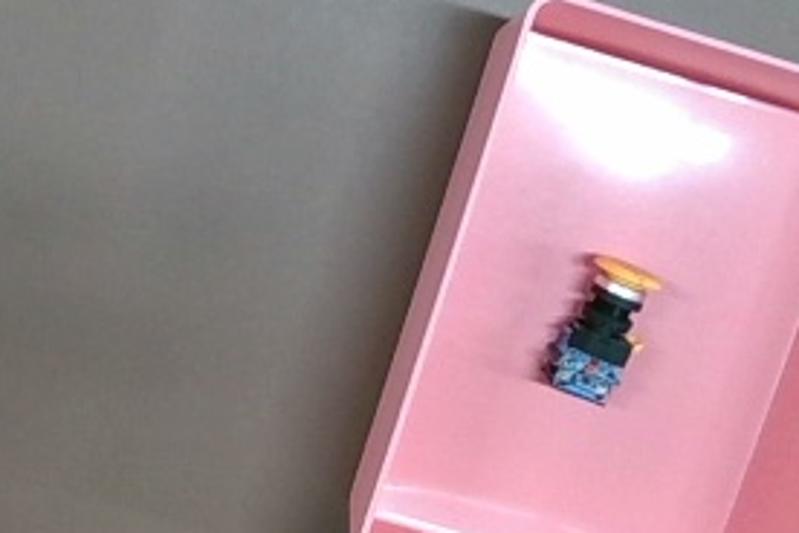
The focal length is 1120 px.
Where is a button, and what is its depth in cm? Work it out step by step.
Location: (603, 328)
Edges: (572, 396), (624, 264)
Span in the image = √((624 - 572)² + (396 - 264)²) = 142 px
Physical span ≈ 7.9 cm
Depth = focal length × physical span / span in the image = 1120 × 7.9 / 142 = 62.3 cm
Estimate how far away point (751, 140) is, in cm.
63.1
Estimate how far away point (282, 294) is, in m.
0.65
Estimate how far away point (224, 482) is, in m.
0.66
